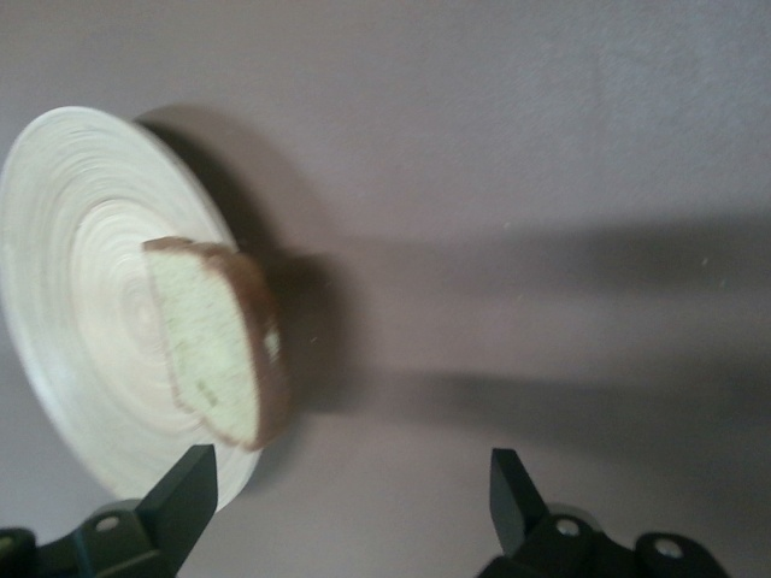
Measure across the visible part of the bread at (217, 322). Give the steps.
Physical span: about 10.8 cm
Edge pixels: (201, 243), (244, 448)
Span in the image = sqrt((244 - 201)^2 + (448 - 243)^2) = 209 px
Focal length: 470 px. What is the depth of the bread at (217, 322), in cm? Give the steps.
Depth = focal length * physical span / span in the image = 470 * 10.8 / 209 = 24.3 cm
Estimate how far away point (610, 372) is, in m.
0.210
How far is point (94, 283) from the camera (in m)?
0.377
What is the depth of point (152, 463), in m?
0.372
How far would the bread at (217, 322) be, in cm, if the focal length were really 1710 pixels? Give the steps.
Depth = focal length * physical span / span in the image = 1710 * 10.8 / 209 = 88.4 cm
